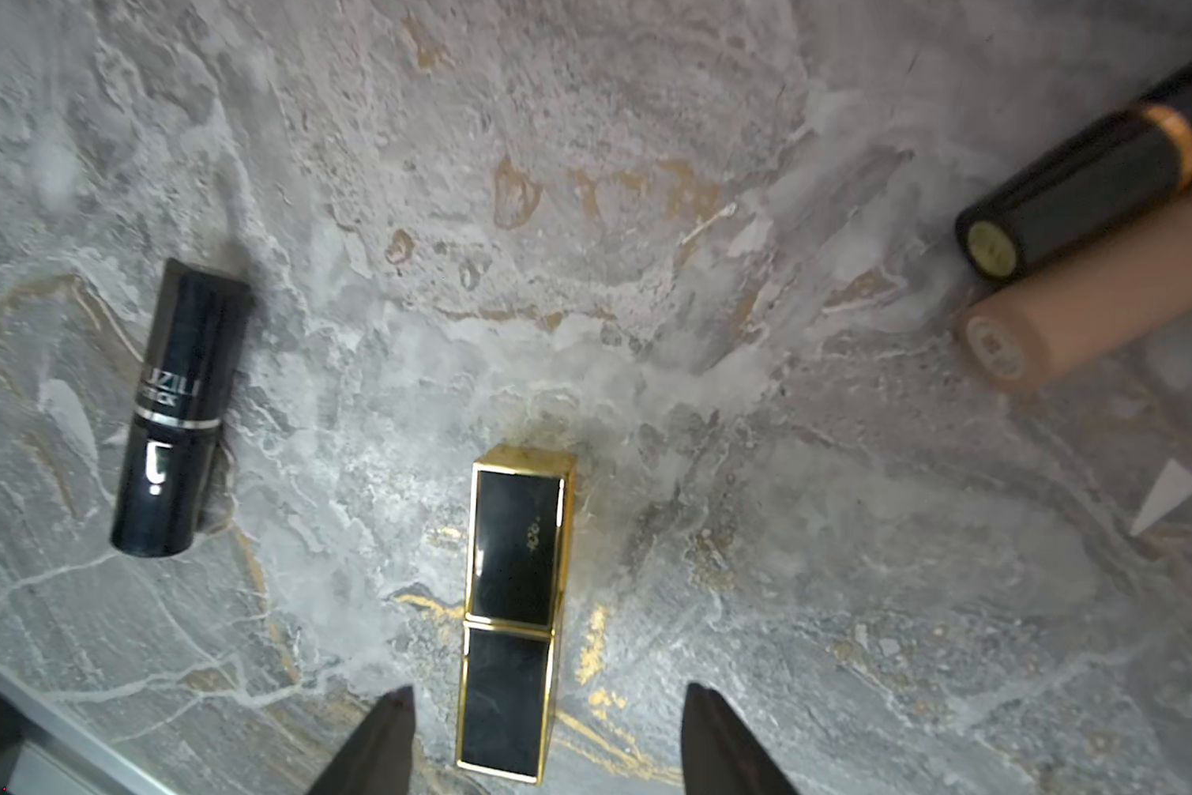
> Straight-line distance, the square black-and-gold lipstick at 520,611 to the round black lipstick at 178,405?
distance from the square black-and-gold lipstick at 520,611 to the round black lipstick at 178,405 is roughly 10.2 centimeters
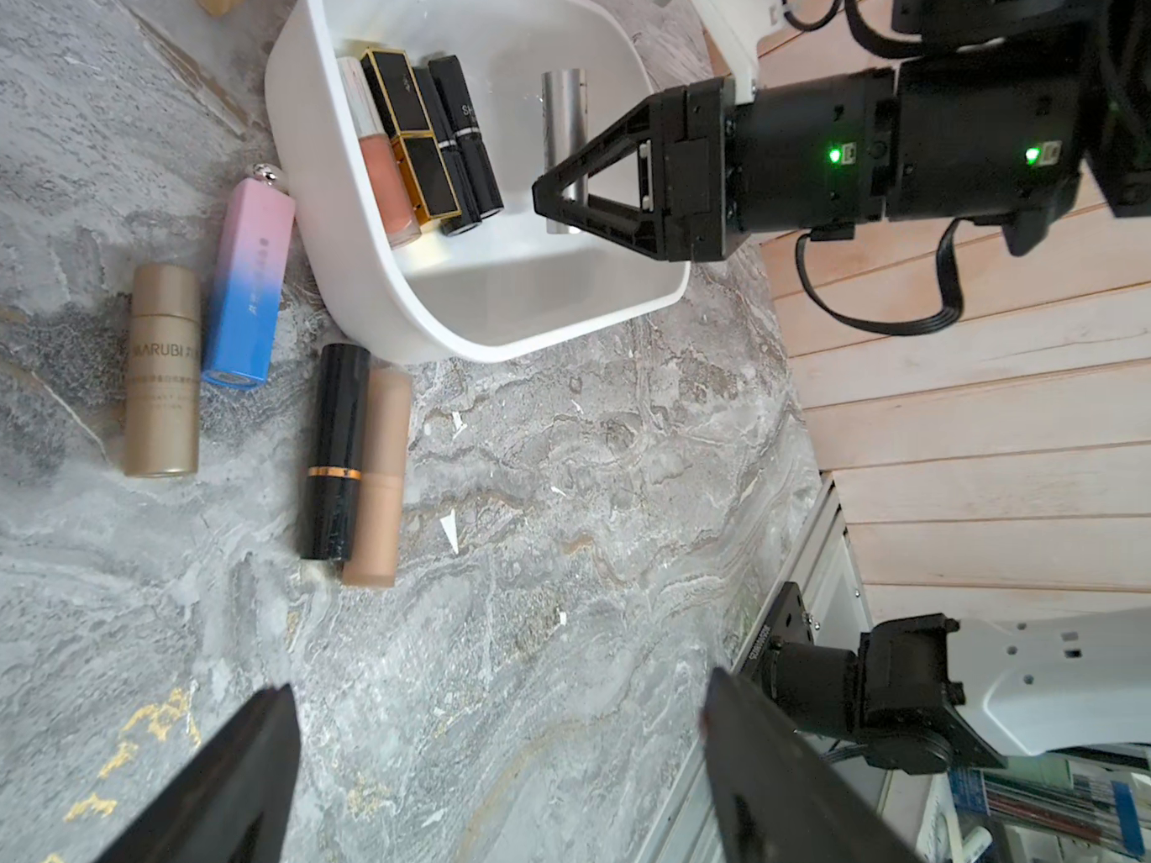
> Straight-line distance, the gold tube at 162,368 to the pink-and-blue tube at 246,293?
distance from the gold tube at 162,368 to the pink-and-blue tube at 246,293 is roughly 3.7 centimeters
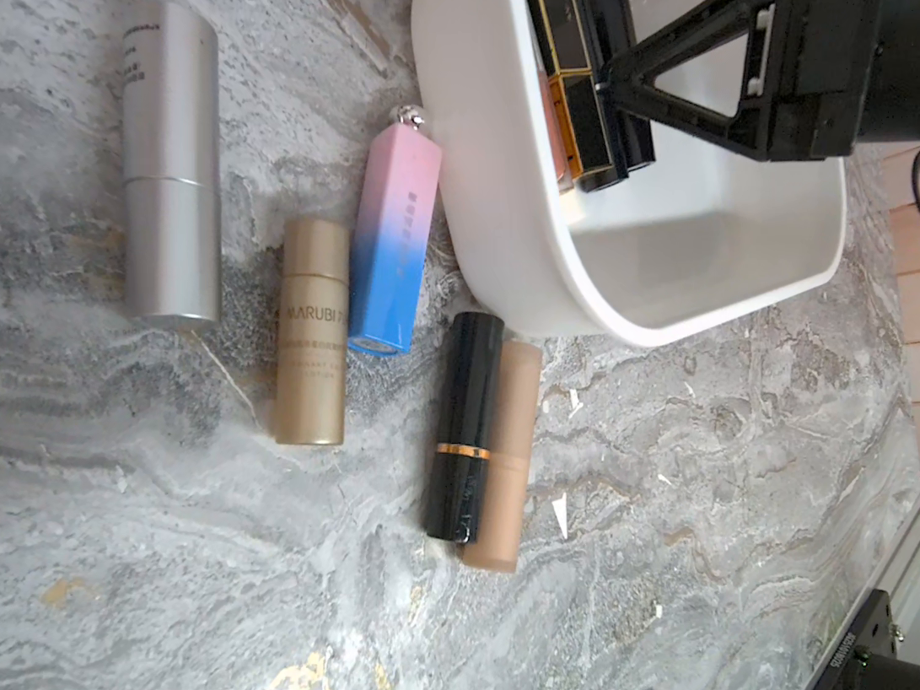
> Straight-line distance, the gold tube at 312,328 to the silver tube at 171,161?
distance from the gold tube at 312,328 to the silver tube at 171,161 is roughly 5.1 centimeters
